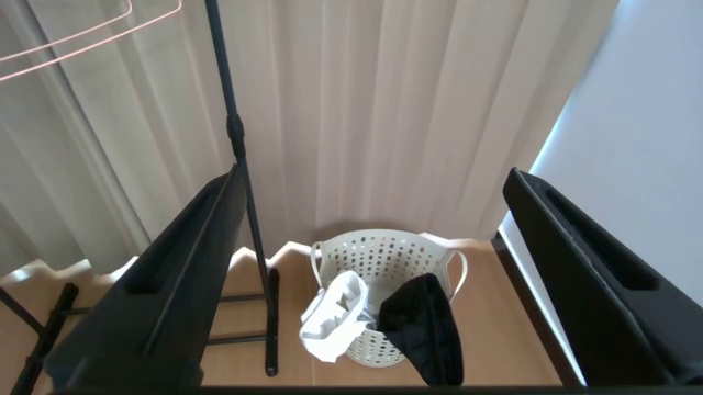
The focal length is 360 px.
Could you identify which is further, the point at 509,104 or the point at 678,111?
the point at 509,104

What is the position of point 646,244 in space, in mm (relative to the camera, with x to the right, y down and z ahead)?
(751, 116, 896)

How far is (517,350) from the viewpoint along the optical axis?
1.27 meters

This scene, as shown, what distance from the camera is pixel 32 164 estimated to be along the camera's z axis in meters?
1.00

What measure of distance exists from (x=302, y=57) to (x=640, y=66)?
851 mm

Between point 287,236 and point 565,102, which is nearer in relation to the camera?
point 565,102

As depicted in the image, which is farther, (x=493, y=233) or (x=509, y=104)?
(x=493, y=233)

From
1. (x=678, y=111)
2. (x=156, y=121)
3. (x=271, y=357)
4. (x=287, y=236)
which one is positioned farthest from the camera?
(x=287, y=236)

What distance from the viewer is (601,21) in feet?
3.06

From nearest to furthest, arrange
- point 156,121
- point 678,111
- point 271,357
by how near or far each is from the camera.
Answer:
point 678,111, point 156,121, point 271,357

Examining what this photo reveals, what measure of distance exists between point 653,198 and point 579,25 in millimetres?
485

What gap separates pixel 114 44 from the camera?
842 mm

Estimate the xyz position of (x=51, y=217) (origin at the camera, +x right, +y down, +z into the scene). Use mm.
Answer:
(-1011, 66, 1192)

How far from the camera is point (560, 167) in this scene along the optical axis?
46.29 inches

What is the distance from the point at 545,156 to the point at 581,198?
0.694ft

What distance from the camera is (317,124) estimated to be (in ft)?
3.54

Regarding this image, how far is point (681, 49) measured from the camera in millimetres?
790

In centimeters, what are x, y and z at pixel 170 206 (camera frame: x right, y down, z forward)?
(-62.3, 2.9, 123.6)

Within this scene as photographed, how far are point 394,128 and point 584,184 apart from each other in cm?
60.3

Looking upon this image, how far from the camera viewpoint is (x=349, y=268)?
4.302 ft

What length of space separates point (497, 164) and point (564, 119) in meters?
0.25

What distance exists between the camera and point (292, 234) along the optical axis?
1.50 metres

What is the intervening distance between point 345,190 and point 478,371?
0.77 meters
